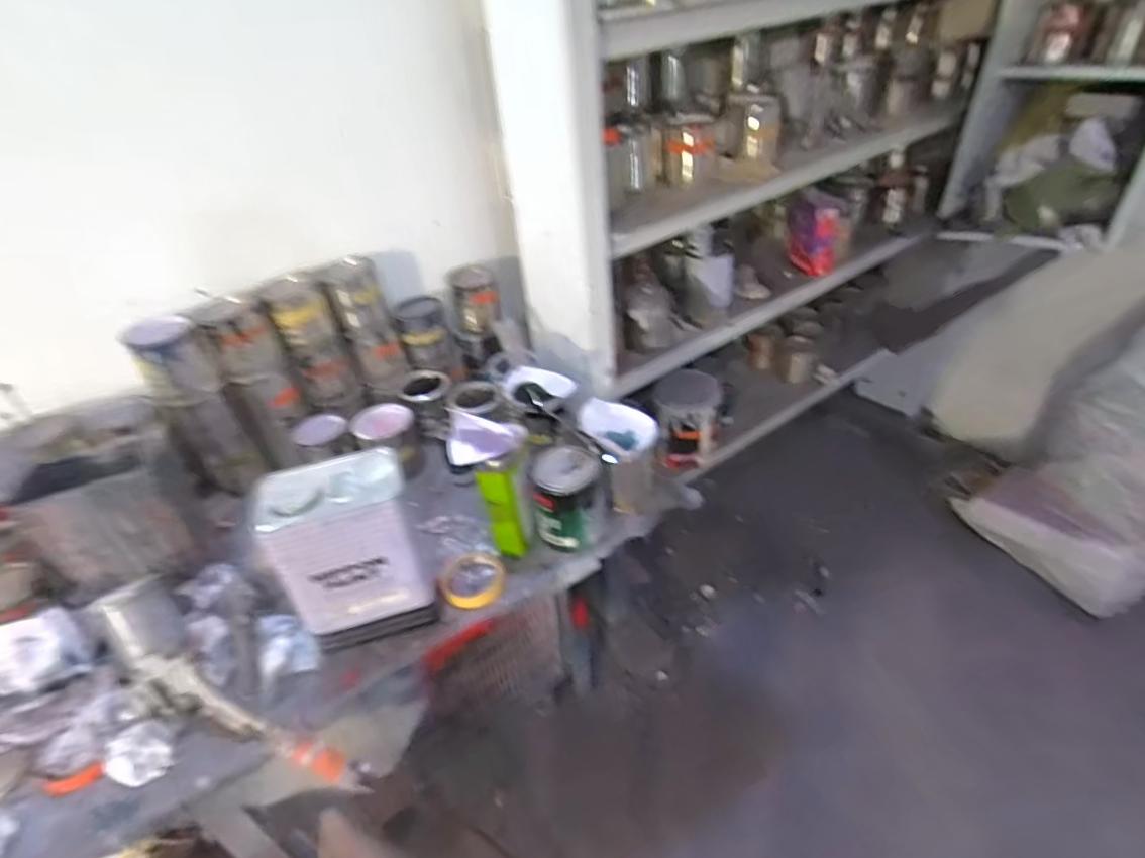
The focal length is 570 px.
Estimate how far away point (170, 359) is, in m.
0.897
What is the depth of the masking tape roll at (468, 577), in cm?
86.0
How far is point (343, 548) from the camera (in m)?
0.702
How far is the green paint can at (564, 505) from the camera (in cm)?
89.6
